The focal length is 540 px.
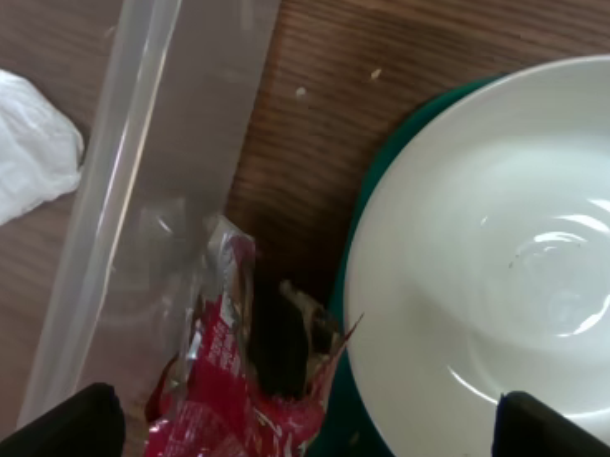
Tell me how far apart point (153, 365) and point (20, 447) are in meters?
0.14

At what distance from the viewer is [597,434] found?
0.16 m

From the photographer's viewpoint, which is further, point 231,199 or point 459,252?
point 231,199

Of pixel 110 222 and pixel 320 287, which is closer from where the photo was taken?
pixel 110 222

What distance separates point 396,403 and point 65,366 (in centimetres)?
8.5

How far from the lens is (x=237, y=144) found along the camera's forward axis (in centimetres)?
19.3

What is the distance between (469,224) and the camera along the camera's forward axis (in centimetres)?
16.8

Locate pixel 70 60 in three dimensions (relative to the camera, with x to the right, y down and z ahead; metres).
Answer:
(-0.090, -0.064, 0.205)

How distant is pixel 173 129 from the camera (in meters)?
0.20

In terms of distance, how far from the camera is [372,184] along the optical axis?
18.2cm

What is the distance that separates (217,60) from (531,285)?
0.429 feet

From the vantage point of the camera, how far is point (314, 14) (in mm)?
185

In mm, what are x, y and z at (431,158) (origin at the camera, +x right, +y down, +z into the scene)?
(33, -19, 141)

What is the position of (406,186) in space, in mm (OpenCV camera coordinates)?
(27, -11, 140)

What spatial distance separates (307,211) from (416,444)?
84mm

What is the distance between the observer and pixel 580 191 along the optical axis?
0.528 feet

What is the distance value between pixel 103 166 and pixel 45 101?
0.418 feet

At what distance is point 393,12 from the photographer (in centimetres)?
17.9

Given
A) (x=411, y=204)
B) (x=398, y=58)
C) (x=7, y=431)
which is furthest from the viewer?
(x=7, y=431)

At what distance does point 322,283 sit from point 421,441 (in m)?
0.06

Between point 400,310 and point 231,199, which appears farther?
point 231,199

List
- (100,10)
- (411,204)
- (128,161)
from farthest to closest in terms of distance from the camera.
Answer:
1. (100,10)
2. (411,204)
3. (128,161)

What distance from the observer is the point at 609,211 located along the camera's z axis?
160mm
